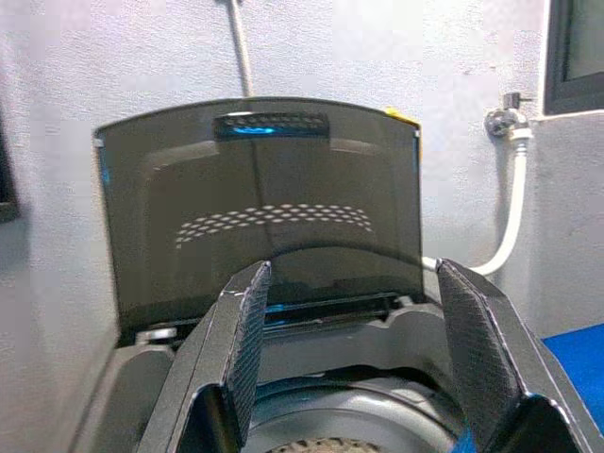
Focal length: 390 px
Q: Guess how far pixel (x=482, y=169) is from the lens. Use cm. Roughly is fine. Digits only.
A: 75
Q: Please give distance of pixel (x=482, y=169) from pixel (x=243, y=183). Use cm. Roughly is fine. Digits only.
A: 50
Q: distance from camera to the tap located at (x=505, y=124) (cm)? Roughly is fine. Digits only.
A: 74
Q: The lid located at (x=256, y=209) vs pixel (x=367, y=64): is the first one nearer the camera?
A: yes
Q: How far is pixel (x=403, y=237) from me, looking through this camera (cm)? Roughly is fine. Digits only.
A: 56
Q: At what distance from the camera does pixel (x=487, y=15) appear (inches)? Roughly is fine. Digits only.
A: 28
